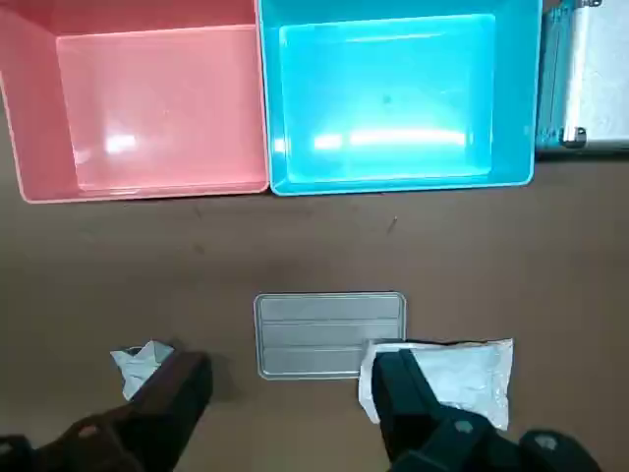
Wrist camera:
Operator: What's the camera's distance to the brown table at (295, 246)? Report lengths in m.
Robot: 0.585
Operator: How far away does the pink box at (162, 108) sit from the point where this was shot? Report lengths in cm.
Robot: 55.4
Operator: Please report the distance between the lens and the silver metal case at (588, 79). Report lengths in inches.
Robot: 15.5
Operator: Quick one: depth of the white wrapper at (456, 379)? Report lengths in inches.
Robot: 23.6
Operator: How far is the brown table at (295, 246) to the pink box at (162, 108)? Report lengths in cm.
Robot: 28.1
